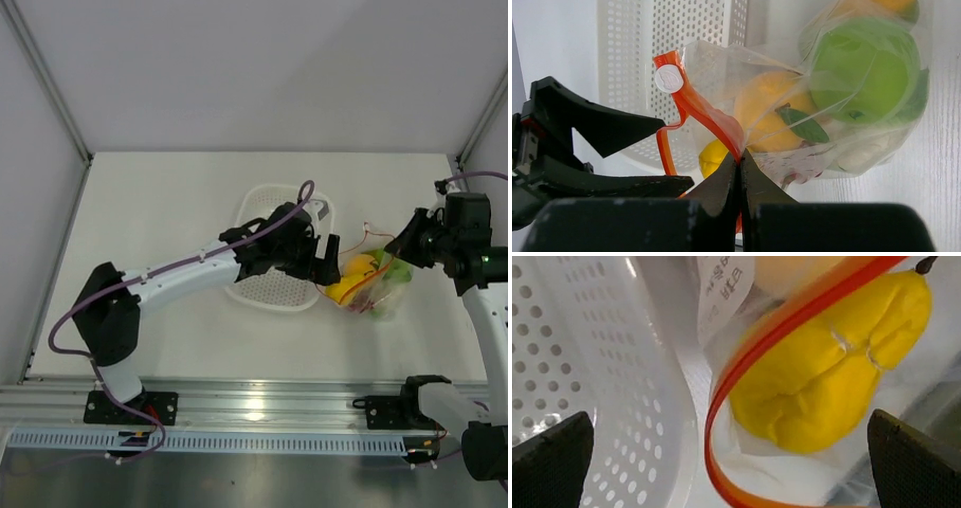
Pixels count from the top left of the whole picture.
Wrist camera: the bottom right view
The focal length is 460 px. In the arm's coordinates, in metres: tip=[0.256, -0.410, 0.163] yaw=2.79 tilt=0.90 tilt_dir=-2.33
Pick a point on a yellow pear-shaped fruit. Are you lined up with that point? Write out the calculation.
Yellow pear-shaped fruit: at (824, 375)
Where the gripper would land if lowered straight down: (661, 394)
Offset right in the picture ≈ 0.042 m
Offset up in the picture ≈ 0.012 m
Picture right, in the arm's axes = (cos(yaw), sin(yaw)) = (cos(2.79), sin(2.79)) = (-0.939, 0.344)
Picture up, in the arm's axes = (-sin(yaw), cos(yaw)) = (-0.344, -0.939)
Move = offset right × picture right + offset up × picture up = 0.042 × (-0.939, 0.344) + 0.012 × (-0.344, -0.939) = (-0.044, 0.003) m
New position = tip + move = (0.256, -0.410) + (-0.044, 0.003) = (0.212, -0.407) m
Length of the move = √((-0.044)² + 0.003²) = 0.044 m
Lined up (within 0.02 m)? 0.044 ≥ 0.02, so no
